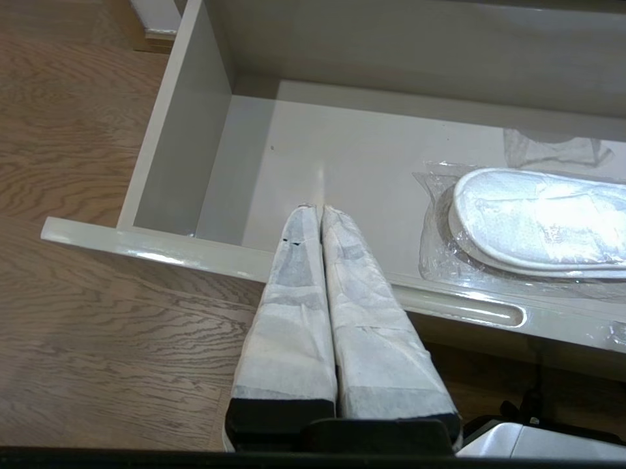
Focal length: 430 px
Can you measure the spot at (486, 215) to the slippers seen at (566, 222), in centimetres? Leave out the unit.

8.3

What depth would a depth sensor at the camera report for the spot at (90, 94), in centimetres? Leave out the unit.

106.2

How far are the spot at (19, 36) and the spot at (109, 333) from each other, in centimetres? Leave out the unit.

90.5

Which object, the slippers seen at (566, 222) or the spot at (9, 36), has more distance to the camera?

spot at (9, 36)

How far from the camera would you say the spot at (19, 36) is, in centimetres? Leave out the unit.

113.5

